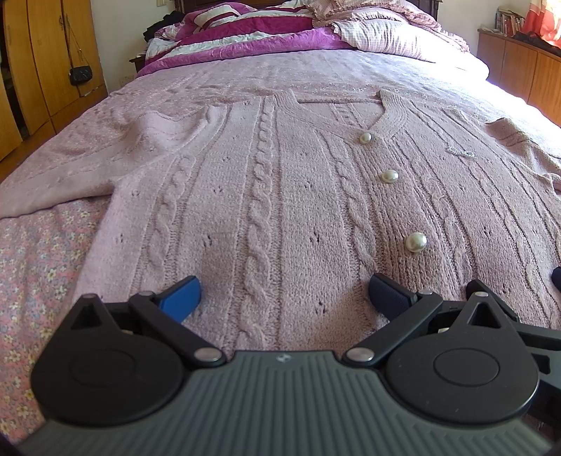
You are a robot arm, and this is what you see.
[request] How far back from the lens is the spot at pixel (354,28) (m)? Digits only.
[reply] 0.92
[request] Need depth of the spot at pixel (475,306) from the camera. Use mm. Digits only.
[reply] 72
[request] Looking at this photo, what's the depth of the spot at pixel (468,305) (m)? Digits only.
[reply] 0.07
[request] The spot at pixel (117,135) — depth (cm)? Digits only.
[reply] 36
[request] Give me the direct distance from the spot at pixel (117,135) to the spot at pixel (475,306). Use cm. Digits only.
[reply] 48
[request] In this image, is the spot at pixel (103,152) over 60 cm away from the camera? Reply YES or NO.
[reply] NO
